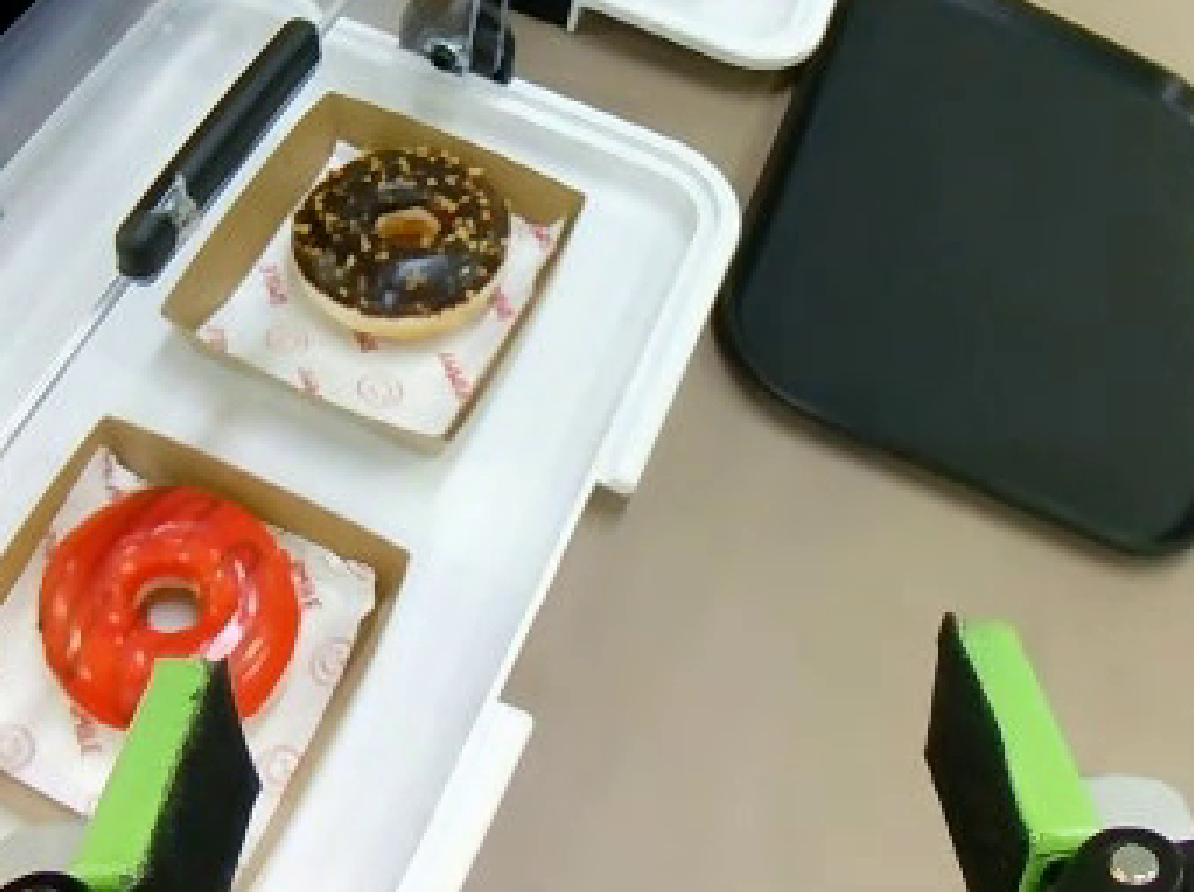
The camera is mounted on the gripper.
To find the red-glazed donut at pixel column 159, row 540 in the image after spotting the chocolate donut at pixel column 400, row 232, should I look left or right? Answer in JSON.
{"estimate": "left"}
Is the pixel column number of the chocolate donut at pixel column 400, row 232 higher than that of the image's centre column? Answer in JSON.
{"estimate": "no"}
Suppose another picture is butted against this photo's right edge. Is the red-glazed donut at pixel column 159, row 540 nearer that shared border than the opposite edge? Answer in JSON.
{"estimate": "no"}
